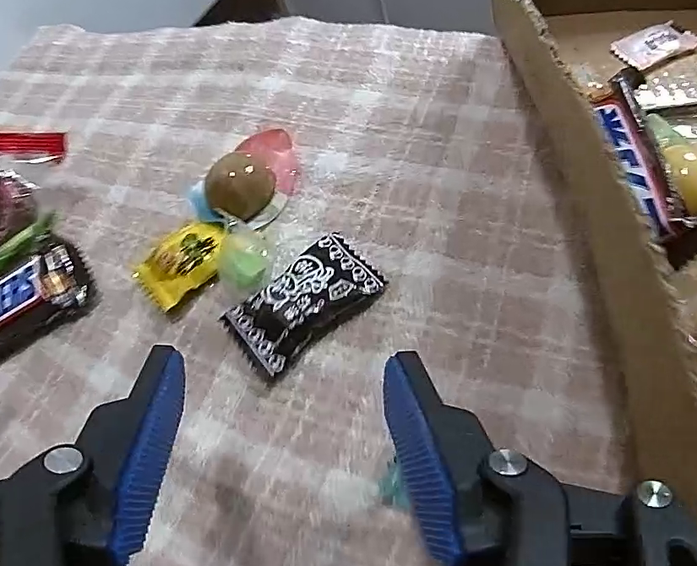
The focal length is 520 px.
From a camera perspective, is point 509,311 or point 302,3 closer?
point 509,311

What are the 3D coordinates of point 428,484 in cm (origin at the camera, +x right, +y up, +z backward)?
(1.5, -3.6, -8.9)

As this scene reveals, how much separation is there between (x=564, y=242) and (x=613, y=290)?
0.037 meters

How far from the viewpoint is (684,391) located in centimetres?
8.4

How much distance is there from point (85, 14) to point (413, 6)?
43.3cm

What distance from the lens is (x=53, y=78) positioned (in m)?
0.285

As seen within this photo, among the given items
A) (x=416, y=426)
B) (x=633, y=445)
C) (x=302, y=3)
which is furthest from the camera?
(x=302, y=3)

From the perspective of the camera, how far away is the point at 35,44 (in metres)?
0.316

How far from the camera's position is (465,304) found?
16.4 centimetres

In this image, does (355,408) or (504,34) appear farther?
(504,34)

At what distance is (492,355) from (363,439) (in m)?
0.046

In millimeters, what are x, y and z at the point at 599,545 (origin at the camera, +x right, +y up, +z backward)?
(43, -45, -73)

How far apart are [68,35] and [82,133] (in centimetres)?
13.1

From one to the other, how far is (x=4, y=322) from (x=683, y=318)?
0.222m

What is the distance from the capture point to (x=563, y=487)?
7.9cm

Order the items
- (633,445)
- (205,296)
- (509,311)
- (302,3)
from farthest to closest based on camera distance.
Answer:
(302,3), (205,296), (509,311), (633,445)

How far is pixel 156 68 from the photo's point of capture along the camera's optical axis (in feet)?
0.861

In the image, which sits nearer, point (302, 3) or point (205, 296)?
point (205, 296)

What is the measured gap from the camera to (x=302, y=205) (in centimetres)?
19.5

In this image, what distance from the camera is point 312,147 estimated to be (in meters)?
0.209

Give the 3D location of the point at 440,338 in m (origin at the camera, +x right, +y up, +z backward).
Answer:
(0.029, -0.017, -0.160)

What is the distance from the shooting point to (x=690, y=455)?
0.082 m

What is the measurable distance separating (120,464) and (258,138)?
15.8 centimetres
